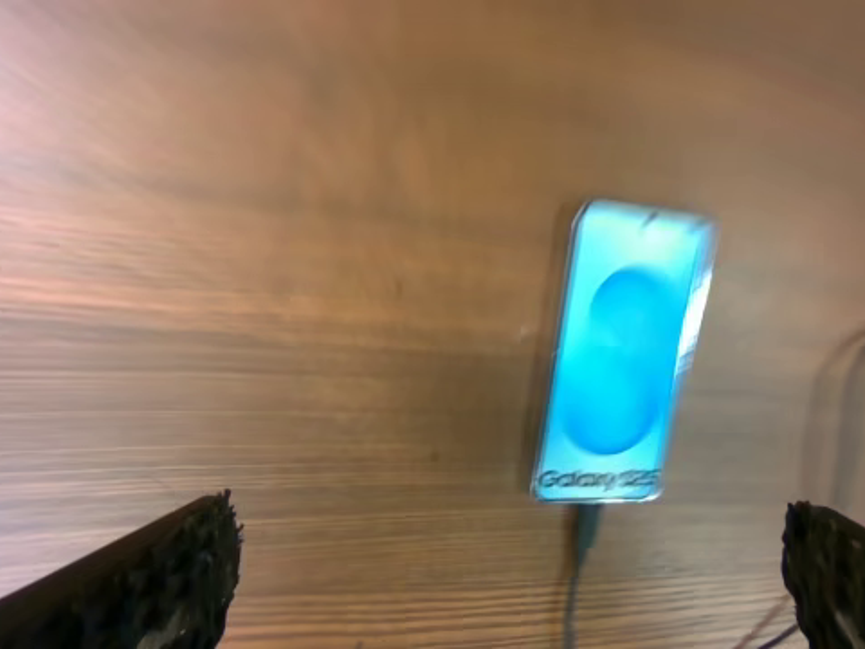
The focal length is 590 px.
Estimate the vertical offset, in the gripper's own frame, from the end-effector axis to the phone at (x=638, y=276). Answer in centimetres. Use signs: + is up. -3.0
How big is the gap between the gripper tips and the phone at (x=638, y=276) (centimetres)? 20.2
